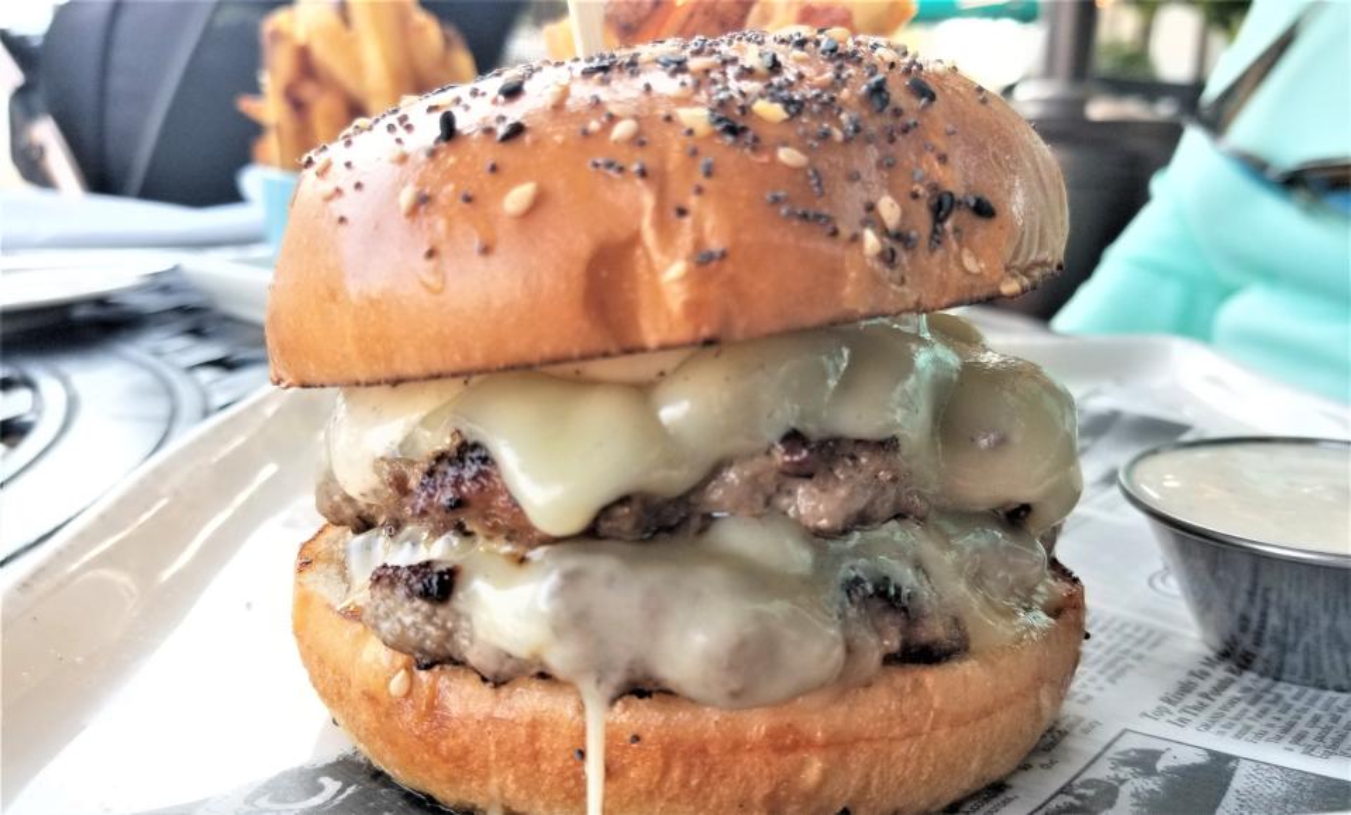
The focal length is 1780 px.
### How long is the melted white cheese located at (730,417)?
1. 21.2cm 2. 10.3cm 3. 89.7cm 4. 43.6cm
2. 10.3cm

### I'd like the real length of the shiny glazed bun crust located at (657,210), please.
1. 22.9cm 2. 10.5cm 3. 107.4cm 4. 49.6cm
2. 10.5cm

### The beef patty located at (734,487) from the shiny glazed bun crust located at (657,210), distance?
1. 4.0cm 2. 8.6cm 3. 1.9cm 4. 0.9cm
1. 4.0cm

